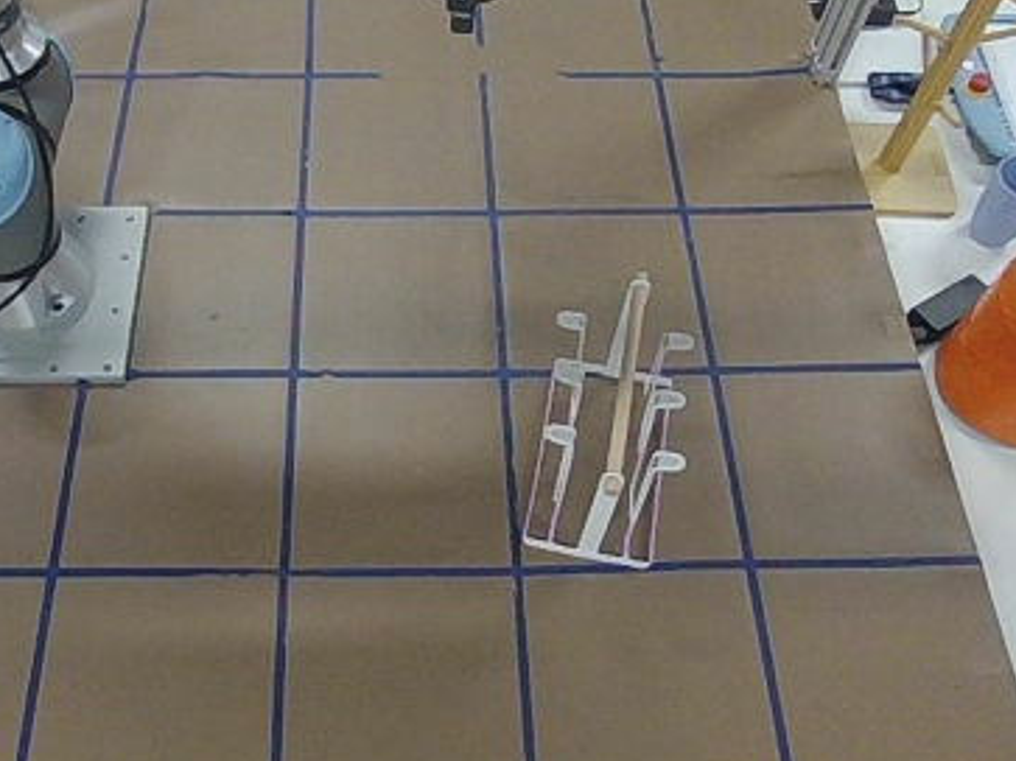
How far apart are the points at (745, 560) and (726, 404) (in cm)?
18.8
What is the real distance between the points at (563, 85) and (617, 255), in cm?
29.8
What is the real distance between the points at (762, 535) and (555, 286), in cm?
37.7
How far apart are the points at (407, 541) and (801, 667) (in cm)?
40.9
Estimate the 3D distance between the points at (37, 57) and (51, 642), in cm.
60.8
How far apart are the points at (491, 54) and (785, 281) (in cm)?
52.4
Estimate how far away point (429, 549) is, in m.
1.073
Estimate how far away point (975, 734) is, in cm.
97.5
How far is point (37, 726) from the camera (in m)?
0.985
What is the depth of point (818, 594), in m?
1.045
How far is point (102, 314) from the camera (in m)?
1.204
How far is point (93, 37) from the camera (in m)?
1.456
